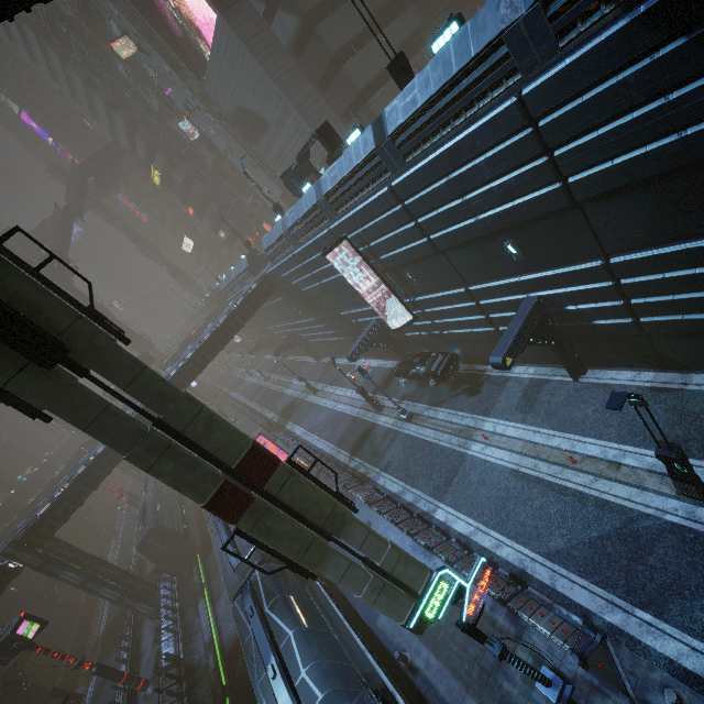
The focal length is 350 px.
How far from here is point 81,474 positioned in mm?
24922

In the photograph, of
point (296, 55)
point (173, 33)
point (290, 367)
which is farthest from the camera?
point (290, 367)

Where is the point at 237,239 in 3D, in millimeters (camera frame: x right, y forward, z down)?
(-18318, 56094, -17968)

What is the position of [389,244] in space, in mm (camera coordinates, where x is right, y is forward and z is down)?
(1914, 17750, -5408)

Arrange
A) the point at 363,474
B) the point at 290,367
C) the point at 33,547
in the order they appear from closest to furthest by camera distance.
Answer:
1. the point at 363,474
2. the point at 33,547
3. the point at 290,367

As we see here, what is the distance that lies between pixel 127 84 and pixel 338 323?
133 ft

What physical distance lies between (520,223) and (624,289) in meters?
4.15

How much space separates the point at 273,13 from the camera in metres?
27.8

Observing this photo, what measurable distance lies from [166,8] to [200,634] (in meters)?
53.7

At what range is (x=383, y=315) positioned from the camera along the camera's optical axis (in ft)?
80.7

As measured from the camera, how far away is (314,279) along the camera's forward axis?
86.7ft

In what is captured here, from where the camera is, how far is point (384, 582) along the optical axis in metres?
12.9

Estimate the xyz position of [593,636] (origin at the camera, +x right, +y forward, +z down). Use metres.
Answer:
(6.85, 9.99, 8.07)

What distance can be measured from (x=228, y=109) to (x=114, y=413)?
120 ft

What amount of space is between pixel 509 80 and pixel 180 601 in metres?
36.9

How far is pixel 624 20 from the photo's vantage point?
24.2ft

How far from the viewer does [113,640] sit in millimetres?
30328

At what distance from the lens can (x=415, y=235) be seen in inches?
636

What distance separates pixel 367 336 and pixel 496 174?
47.5 ft

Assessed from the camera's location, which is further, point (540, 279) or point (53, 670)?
point (53, 670)

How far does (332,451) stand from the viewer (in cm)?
2675

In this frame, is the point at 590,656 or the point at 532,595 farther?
the point at 532,595
